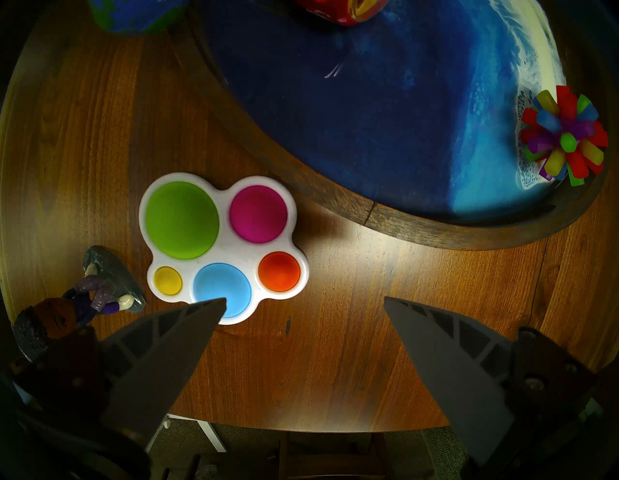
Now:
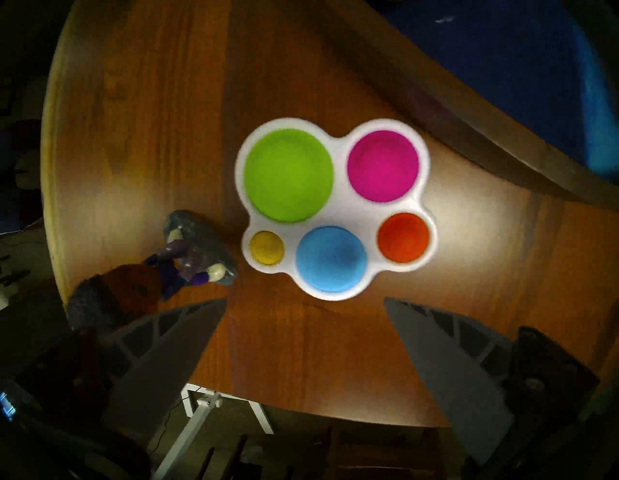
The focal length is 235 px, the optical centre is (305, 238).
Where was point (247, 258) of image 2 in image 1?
[152, 289]
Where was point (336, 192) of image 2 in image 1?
[222, 235]
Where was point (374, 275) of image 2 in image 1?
[258, 302]
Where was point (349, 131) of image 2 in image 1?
[231, 185]
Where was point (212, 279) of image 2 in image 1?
[122, 308]
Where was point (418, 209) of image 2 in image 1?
[290, 249]
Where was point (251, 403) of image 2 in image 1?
[199, 422]
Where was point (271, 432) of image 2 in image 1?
[223, 450]
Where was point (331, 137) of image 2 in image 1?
[216, 189]
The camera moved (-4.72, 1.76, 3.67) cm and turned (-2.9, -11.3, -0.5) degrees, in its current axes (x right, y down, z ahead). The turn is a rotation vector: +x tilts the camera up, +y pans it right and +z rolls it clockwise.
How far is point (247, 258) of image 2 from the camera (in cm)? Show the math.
In image 1: (152, 289)
Lens distortion: too large to triangulate
Estimated depth ≈ 17.4 cm
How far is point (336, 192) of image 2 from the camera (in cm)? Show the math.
In image 1: (222, 235)
Lens distortion: small
With the camera's turn undone = (222, 235) rotated by (2.9, 11.3, 0.5) degrees = (271, 223)
Parallax in x = 271 - 336 = -65 px
Pixels from centre = 271 - 305 = -34 px
Depth = (focal length * move right - pixels from centre * move ahead) / parallax = (235 * (-4.72) - (-34) * 3.67) / (-65) = (-1109.2 - (-124.78)) / (-65) = -984.42 / (-65) = 15.1 cm
